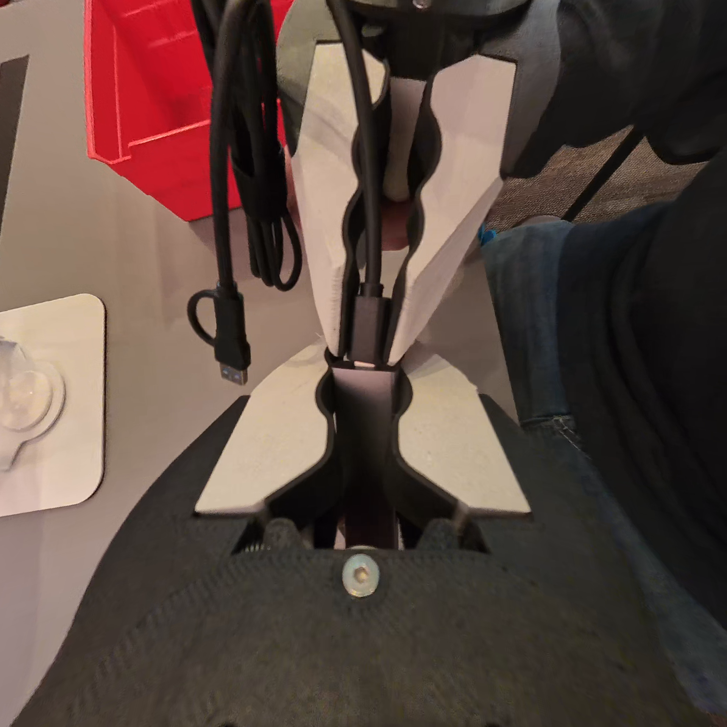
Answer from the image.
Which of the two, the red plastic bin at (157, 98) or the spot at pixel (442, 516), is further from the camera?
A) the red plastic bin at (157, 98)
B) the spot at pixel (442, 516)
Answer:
A
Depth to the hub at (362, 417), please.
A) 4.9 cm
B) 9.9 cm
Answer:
B
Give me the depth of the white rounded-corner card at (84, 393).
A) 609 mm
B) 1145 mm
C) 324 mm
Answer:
C
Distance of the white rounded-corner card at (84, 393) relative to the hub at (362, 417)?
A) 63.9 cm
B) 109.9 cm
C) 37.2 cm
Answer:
C
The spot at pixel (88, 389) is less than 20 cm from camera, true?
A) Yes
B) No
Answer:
B
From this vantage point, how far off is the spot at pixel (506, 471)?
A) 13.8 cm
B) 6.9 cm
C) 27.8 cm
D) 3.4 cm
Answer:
B
